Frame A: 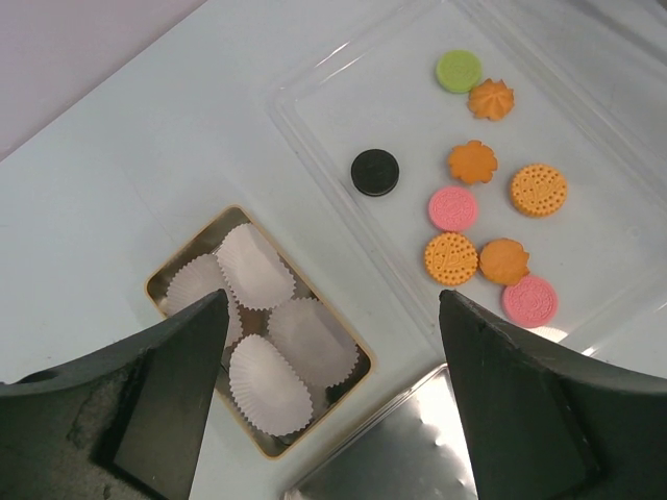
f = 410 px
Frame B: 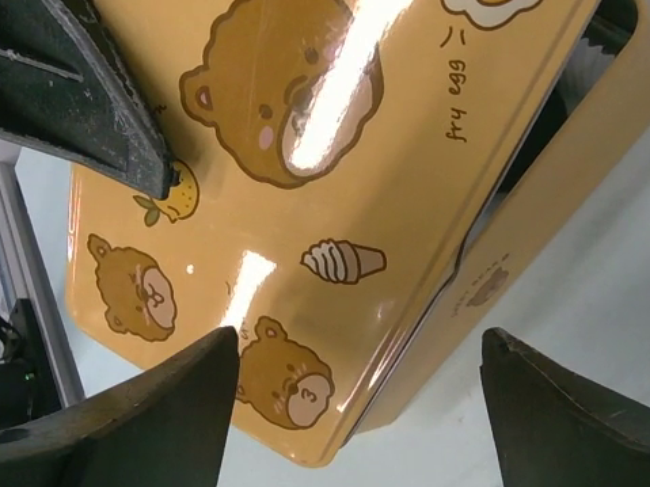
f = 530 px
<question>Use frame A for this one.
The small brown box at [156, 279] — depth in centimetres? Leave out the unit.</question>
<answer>36.7</answer>
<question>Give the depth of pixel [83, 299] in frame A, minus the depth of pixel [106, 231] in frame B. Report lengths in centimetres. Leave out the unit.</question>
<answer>24.8</answer>
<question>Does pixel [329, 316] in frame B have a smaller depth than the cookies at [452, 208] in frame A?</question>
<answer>Yep</answer>
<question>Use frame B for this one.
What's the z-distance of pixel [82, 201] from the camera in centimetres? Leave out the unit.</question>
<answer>17.2</answer>
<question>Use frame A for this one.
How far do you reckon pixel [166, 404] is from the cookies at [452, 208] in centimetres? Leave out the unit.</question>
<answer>32.5</answer>
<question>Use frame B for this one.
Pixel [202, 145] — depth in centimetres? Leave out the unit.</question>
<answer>14.4</answer>
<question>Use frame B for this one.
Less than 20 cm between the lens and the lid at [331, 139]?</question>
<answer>Yep</answer>
